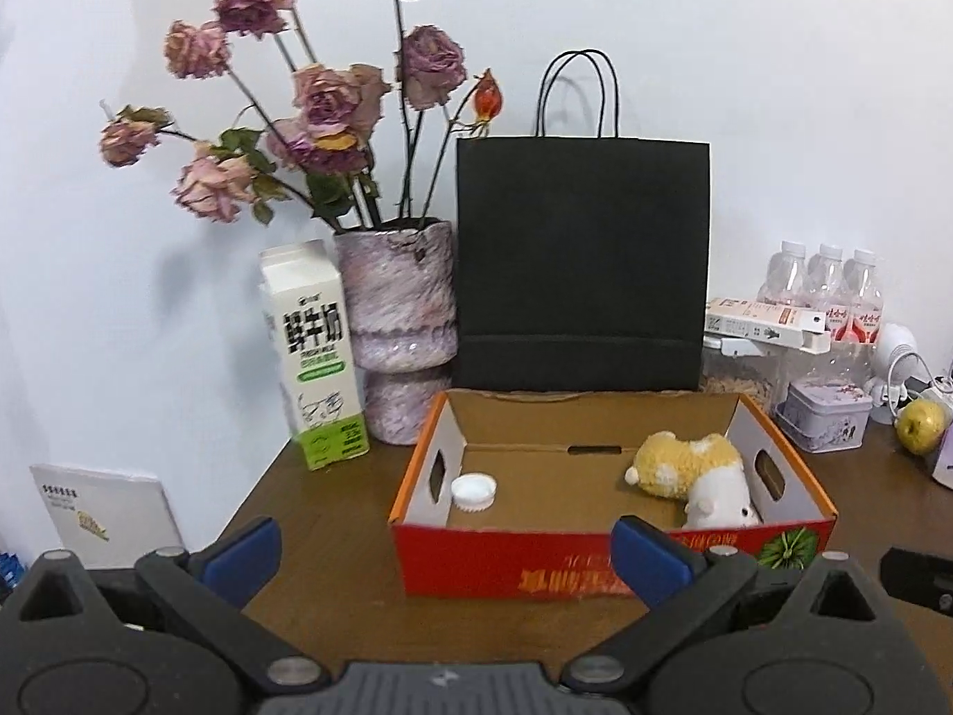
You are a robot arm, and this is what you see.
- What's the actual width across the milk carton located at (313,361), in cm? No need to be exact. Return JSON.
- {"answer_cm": 8}
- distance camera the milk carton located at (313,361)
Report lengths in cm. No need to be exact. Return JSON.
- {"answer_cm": 51}
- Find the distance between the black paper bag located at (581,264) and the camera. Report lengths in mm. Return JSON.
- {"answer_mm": 485}
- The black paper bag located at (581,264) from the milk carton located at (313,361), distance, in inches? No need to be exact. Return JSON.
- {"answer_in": 11}
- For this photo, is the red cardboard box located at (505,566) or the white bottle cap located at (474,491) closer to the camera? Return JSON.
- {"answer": "red cardboard box"}
